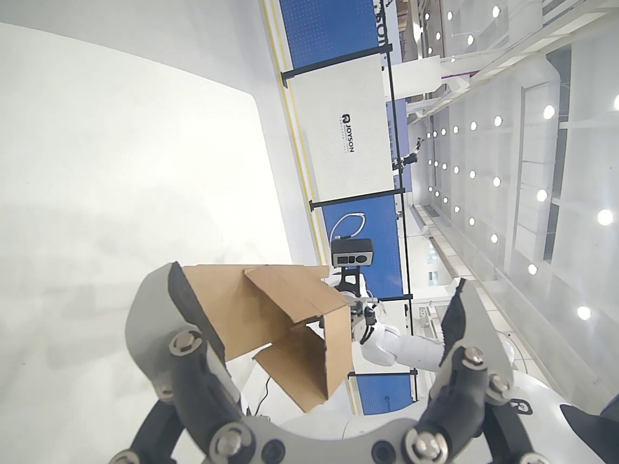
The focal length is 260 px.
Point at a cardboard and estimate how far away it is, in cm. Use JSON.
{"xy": [256, 306], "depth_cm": 28.5}
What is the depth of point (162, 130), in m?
0.378
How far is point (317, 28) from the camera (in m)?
2.551
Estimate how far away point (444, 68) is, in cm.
434.3
